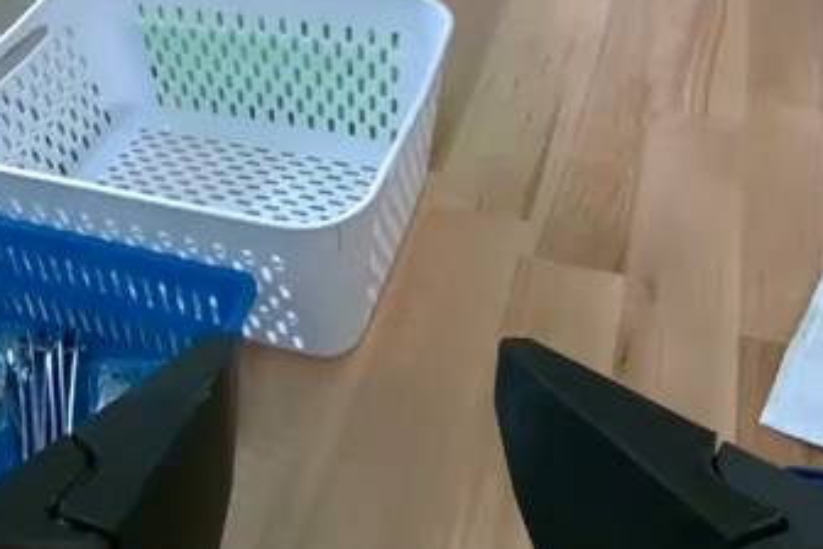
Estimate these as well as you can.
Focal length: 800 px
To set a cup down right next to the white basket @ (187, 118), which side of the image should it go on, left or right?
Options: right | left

left

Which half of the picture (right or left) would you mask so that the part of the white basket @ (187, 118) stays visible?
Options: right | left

right

